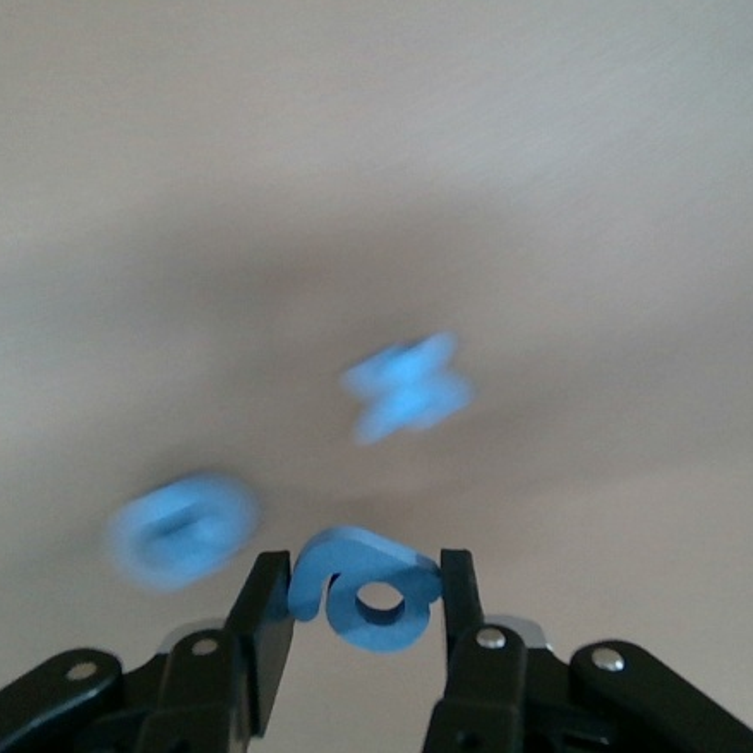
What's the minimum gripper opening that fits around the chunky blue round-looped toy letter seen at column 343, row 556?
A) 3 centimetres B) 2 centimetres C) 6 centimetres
A) 3 centimetres
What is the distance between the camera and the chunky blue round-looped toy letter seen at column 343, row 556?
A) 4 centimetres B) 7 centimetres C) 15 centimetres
C) 15 centimetres
